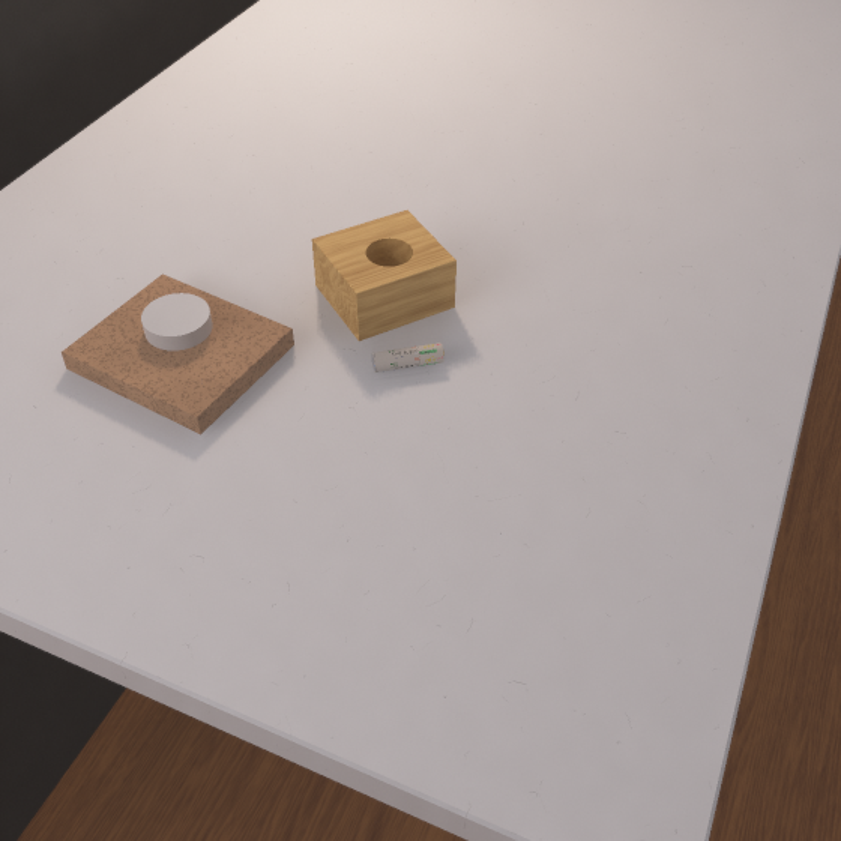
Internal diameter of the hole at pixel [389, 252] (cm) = 4
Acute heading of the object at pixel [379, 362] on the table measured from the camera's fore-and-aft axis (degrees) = 77
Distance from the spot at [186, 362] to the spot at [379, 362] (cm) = 13
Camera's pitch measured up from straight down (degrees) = 44
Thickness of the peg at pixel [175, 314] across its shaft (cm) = 5
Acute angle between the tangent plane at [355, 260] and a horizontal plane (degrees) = 0
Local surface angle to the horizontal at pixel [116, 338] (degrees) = 0
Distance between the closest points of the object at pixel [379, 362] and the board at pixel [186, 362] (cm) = 6
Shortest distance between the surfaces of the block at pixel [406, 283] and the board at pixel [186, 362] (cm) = 4
